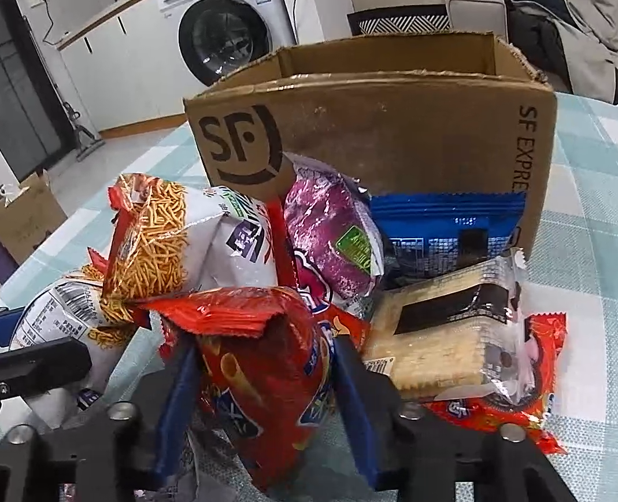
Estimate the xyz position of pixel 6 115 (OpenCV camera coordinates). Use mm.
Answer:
(-1958, -933, 1584)

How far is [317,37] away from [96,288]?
144.4cm

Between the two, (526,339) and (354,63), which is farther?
(354,63)

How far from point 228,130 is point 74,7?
2.83m

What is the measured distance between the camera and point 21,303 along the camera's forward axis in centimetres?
25.2

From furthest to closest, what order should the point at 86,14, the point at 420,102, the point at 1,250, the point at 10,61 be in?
the point at 86,14 > the point at 10,61 > the point at 1,250 > the point at 420,102

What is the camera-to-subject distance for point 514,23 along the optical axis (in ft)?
2.53

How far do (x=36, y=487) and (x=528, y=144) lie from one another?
193 millimetres

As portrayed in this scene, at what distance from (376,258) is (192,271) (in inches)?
2.75

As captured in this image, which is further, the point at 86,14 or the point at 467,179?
the point at 86,14

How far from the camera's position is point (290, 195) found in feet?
0.54

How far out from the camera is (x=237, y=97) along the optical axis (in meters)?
0.16

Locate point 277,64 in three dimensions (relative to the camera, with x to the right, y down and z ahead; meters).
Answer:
(-0.023, -0.163, 0.281)

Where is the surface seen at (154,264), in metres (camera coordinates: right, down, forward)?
(-0.053, 0.005, 0.114)

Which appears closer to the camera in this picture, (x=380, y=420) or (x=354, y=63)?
(x=380, y=420)

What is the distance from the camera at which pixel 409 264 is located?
0.492 ft

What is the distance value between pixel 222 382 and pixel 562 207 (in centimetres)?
24.2

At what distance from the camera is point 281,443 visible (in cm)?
10.6

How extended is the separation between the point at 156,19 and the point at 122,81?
1.865 feet

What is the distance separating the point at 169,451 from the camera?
66 millimetres

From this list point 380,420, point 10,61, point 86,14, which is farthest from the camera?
point 86,14

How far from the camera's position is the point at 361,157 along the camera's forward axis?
6.44 inches

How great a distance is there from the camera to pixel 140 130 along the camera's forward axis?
209.2cm
